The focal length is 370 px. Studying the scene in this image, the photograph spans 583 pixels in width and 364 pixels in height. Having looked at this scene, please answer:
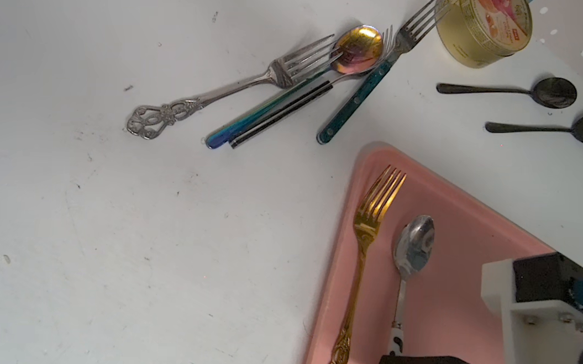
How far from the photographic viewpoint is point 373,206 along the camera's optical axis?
0.367 metres

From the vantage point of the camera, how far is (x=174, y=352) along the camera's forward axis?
25.4 centimetres

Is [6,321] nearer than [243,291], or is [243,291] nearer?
[6,321]

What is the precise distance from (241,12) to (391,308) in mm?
286

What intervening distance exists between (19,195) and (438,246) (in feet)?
1.235

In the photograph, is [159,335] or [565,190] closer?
[159,335]

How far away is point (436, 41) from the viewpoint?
18.71 inches

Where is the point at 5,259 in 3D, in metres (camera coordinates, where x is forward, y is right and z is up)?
(0.207, -0.186, -0.048)

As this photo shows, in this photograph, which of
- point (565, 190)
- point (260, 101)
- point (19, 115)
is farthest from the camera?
point (565, 190)

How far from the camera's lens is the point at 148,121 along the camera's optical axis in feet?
0.907

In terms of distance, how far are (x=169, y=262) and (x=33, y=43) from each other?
7.24 inches

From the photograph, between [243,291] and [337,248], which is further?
[337,248]

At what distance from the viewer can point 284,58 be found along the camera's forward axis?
0.355 meters

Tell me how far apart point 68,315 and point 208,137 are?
164 millimetres

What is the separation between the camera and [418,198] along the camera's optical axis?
406 mm

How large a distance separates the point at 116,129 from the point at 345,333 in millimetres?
243

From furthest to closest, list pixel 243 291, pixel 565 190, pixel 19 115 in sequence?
pixel 565 190, pixel 243 291, pixel 19 115

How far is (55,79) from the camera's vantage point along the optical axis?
0.246 meters

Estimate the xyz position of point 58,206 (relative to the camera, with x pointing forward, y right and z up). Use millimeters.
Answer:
(230, -163, -16)

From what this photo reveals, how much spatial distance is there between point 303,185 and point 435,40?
0.250m

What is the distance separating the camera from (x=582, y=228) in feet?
1.759

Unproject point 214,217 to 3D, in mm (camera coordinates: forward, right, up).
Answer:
(291, -63, -26)

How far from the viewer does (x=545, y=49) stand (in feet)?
1.907
